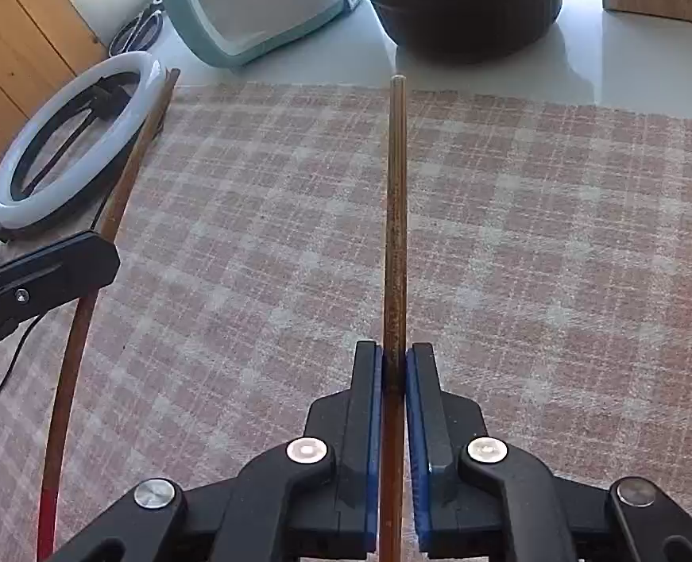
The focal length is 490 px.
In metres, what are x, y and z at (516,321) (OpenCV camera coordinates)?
(0.082, 0.021, 0.228)

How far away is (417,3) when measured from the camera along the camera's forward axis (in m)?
0.275

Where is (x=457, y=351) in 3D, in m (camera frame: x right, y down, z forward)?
(0.053, 0.035, 0.232)

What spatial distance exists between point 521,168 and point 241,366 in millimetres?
198

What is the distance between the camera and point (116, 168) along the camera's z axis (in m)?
0.394

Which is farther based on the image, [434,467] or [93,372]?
[93,372]

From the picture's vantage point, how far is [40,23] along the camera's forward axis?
1.553ft

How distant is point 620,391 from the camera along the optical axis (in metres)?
0.193

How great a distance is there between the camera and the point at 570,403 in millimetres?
200

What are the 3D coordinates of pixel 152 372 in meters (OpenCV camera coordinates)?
(-0.122, 0.060, 0.288)

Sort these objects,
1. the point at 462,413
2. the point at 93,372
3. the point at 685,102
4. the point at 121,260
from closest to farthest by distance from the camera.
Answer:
the point at 462,413
the point at 685,102
the point at 93,372
the point at 121,260

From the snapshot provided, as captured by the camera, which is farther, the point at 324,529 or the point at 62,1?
the point at 62,1

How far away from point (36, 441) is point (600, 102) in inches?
18.15

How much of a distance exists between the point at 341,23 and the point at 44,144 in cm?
39.7

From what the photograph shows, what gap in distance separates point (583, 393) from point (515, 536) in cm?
16.2

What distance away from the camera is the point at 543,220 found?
24.7 cm

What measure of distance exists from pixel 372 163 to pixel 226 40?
0.650ft

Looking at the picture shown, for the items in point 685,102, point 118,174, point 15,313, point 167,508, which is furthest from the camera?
point 118,174

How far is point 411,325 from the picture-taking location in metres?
0.247

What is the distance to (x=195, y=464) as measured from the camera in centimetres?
24.9

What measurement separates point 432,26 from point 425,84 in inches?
1.86

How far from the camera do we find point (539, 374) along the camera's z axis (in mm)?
212

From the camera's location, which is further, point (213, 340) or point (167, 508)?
point (213, 340)
